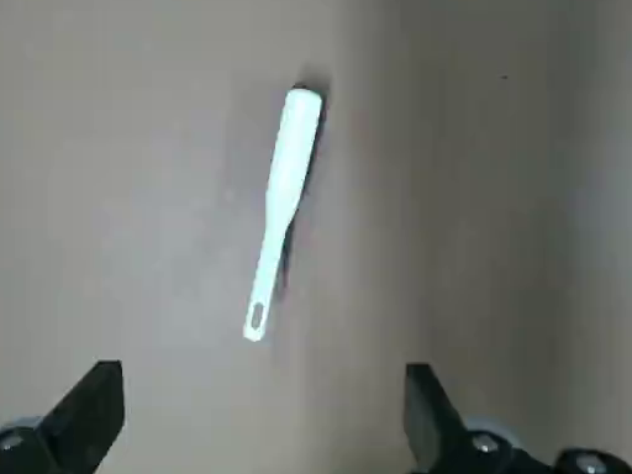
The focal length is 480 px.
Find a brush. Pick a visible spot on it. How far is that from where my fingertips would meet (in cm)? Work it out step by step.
Where the fingertips would meet: pixel (266, 370), depth ≈ 15.6 cm
Brush: pixel (282, 201), depth ≈ 53.4 cm
Ahead = object depth − fingertip depth = 53.4 − 15.6 = 37.8 cm
Right of the fingertips ≈ -0.3 cm
Down from the fingertips ≈ -6.6 cm
Straight-line distance = √(ahead² + right² + down²) = √(37.8² + (-0.3)² + (-6.6)²) = 38.4 cm
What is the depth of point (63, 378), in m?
0.622
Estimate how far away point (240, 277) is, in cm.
59.2
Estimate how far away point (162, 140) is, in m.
0.562
